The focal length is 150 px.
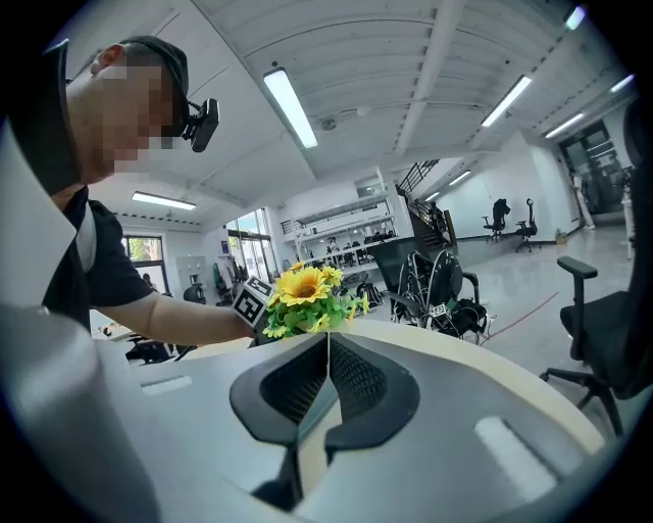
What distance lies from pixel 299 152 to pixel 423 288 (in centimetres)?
248.7

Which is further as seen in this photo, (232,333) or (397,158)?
(397,158)

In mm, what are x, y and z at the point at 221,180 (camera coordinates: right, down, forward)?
(-2023, -1485, 2441)

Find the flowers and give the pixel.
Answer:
(305,296)

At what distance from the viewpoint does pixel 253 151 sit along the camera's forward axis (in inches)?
80.14

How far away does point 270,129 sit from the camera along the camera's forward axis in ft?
5.596

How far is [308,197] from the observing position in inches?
203.68

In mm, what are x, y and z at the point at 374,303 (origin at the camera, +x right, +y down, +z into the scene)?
(771, 750, 2397)

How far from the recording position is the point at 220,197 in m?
2.751

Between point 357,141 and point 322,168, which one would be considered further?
point 322,168

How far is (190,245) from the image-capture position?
3.498 m

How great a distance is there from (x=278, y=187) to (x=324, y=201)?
80.53 inches

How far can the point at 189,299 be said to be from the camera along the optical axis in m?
1.157

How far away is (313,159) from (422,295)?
2992 millimetres

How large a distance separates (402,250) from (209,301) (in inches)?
193.12

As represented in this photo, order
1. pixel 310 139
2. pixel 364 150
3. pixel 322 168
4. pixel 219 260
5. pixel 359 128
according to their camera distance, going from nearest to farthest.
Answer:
pixel 310 139
pixel 359 128
pixel 364 150
pixel 322 168
pixel 219 260

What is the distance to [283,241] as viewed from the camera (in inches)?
202.11

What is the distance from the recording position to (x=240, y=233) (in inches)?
175.82
